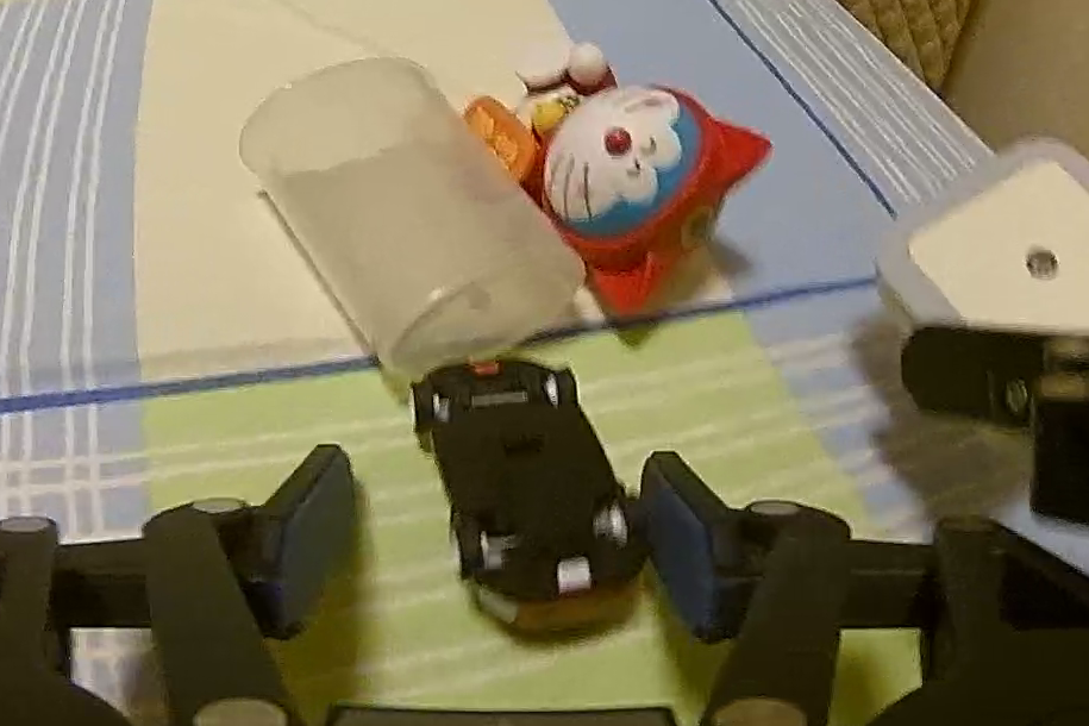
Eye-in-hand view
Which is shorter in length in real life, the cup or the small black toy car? the small black toy car
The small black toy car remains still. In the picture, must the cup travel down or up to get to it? down
